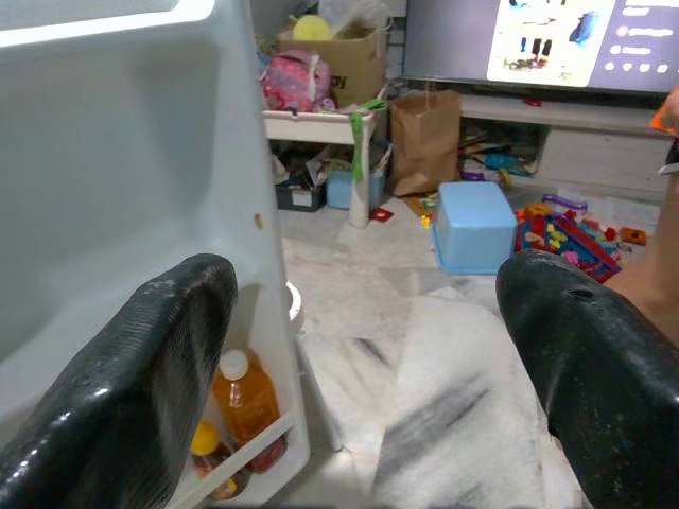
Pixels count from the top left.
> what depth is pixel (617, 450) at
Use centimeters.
6.4 centimeters.
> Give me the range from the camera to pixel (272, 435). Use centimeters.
52.2 centimeters.
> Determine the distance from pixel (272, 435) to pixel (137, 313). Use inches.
19.8 inches.
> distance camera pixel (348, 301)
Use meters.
1.230 meters.
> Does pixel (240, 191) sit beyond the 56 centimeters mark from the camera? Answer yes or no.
No.
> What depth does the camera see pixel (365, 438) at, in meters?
0.908 meters.
